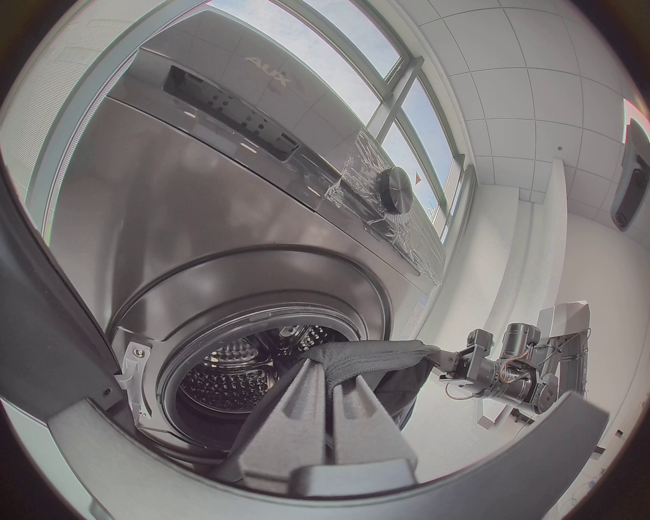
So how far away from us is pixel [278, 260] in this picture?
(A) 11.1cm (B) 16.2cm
(B) 16.2cm
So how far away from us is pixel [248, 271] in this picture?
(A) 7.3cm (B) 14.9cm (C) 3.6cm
(B) 14.9cm
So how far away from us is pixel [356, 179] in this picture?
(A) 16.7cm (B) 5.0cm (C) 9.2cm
(A) 16.7cm
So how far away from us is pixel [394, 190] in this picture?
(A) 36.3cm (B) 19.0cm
(B) 19.0cm
